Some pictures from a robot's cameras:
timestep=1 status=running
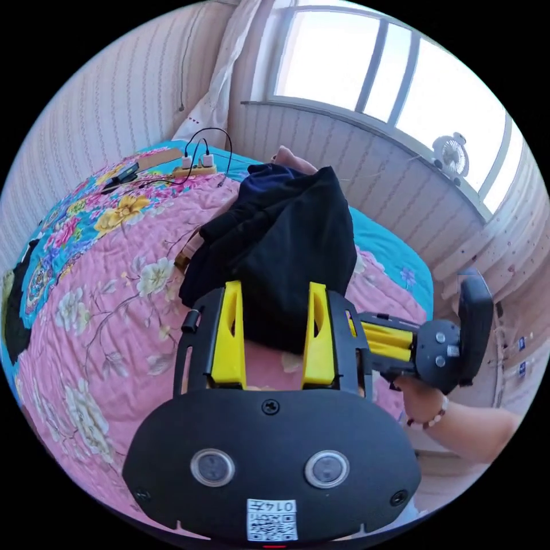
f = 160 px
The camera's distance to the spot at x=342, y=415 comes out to 0.042 m.
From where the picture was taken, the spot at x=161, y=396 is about 0.177 m away.
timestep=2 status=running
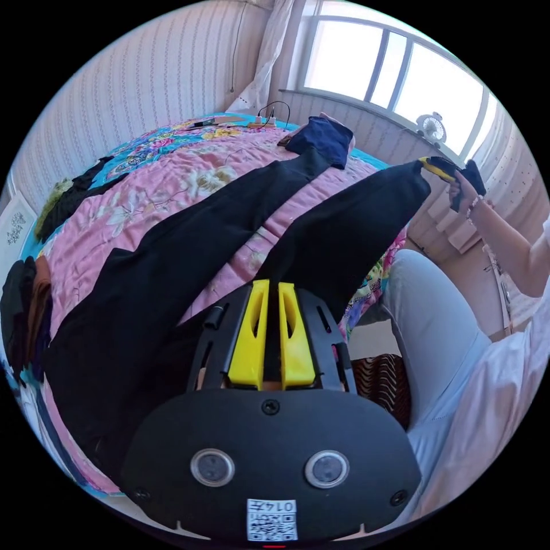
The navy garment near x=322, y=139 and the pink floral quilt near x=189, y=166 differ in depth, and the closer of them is the pink floral quilt.
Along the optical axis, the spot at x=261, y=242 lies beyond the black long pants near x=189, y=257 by 0.044 m.
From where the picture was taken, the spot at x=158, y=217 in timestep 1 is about 0.378 m away.
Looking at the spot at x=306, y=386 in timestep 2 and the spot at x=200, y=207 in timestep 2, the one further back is the spot at x=200, y=207 in timestep 2.
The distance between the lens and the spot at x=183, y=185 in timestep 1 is 0.489 m.
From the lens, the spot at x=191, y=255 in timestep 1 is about 0.261 m away.
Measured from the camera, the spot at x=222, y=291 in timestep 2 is 0.227 m away.
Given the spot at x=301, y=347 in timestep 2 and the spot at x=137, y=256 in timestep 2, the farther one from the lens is the spot at x=137, y=256 in timestep 2.
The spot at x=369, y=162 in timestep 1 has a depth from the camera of 0.737 m.
